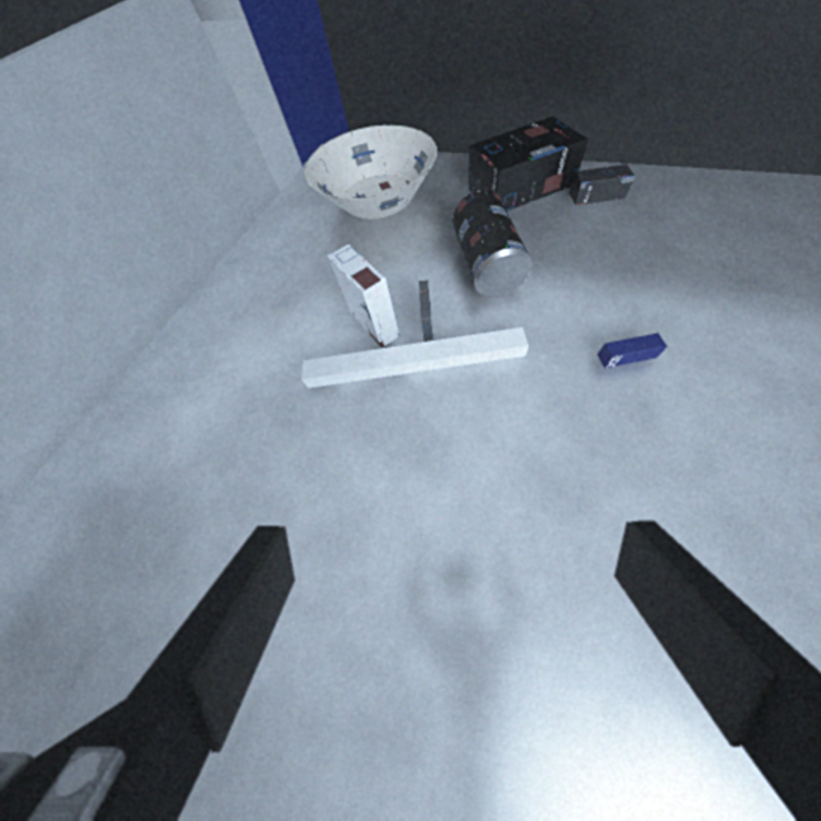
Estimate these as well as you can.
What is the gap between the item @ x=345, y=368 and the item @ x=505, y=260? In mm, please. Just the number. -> 61
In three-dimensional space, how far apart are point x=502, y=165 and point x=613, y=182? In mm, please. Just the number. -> 155
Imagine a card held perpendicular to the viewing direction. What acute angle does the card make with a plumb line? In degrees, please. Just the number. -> 63
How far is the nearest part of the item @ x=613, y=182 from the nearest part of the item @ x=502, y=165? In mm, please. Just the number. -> 11
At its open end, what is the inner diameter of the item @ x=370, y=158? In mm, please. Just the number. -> 194
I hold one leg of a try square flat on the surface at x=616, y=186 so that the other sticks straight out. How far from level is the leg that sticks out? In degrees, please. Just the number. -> 1
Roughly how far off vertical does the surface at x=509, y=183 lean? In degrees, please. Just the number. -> 0
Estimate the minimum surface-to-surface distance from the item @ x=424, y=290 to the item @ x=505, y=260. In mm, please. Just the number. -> 52
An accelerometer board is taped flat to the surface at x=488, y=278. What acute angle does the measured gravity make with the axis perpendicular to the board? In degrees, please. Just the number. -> 89
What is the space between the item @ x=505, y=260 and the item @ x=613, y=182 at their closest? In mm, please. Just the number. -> 121
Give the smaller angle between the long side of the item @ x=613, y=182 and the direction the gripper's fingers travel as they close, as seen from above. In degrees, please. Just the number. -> 2
